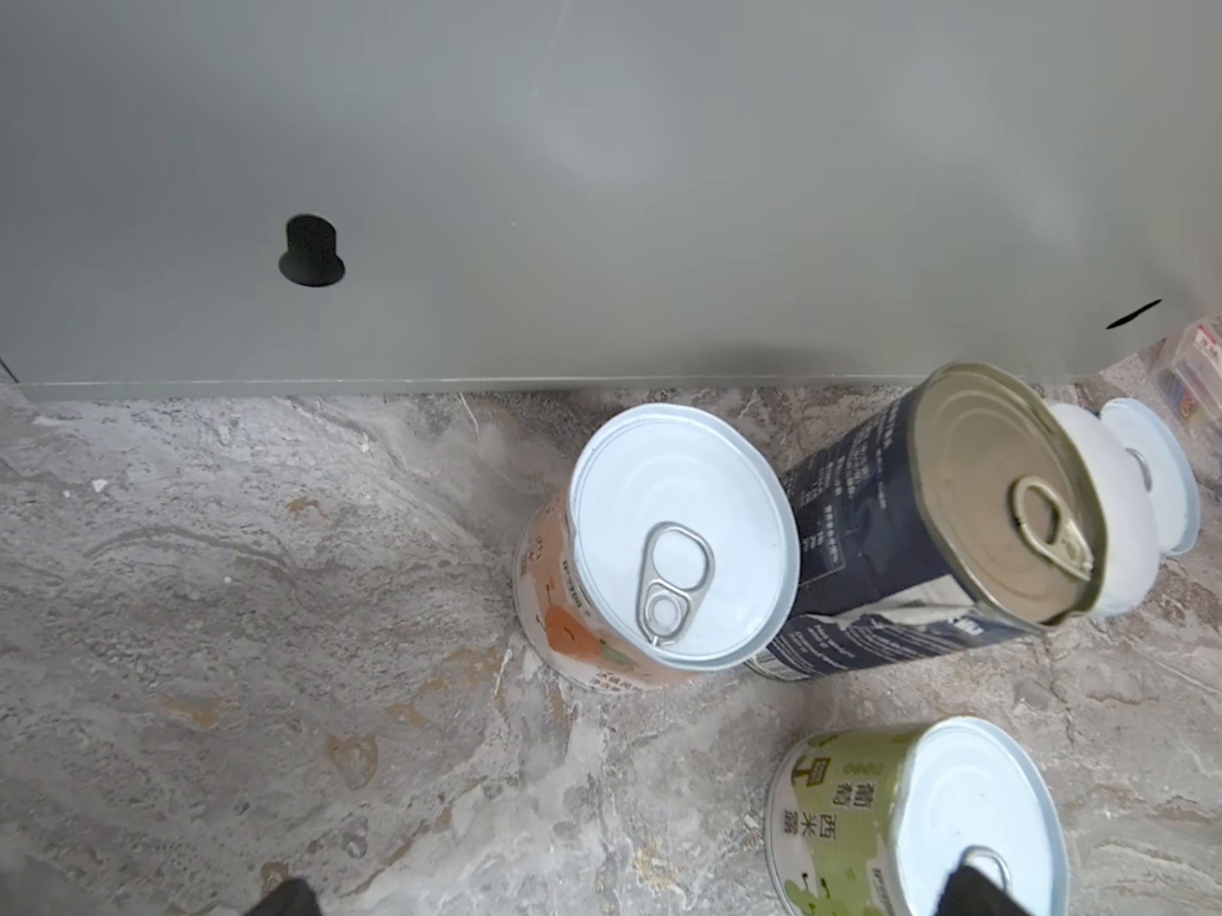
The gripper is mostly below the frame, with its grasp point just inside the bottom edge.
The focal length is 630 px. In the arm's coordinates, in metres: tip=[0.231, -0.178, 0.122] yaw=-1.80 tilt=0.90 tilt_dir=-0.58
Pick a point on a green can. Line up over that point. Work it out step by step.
Green can: pixel (891, 802)
Going straight down, the gripper lands at: (474, 858)
Error right in the image ≈ 0.110 m
Error up in the image ≈ 0.013 m
Image right, in the arm's axes = (cos(yaw), sin(yaw)) = (cos(-1.80), sin(-1.80)) = (-0.227, -0.974)
Image up, in the arm's axes = (-sin(yaw), cos(yaw)) = (0.974, -0.227)
Move = error right × image right + error up × image up = 0.110 × (-0.227, -0.974) + 0.013 × (0.974, -0.227) = (-0.012, -0.110) m
Target = tip + move = (0.231, -0.178) + (-0.012, -0.110) = (0.219, -0.288) m
Length of the move = √((-0.012)² + (-0.110)²) = 0.111 m
Lined up already (within 0.02 m)? 0.111 ≥ 0.02, so no
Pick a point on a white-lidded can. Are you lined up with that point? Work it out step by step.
White-lidded can: pixel (660, 552)
Going straight down, the gripper lands at: (474, 858)
Error right in the image ≈ 0.035 m
Error up in the image ≈ 0.076 m
Image right, in the arm's axes = (cos(yaw), sin(yaw)) = (cos(-1.80), sin(-1.80)) = (-0.227, -0.974)
Image up, in the arm's axes = (-sin(yaw), cos(yaw)) = (0.974, -0.227)
Move = error right × image right + error up × image up = 0.035 × (-0.227, -0.974) + 0.076 × (0.974, -0.227) = (0.066, -0.051) m
Target = tip + move = (0.231, -0.178) + (0.066, -0.051) = (0.297, -0.229) m
Length of the move = √(0.066² + (-0.051)²) = 0.083 m
Lined up (within 0.02 m)? 0.083 ≥ 0.02, so no
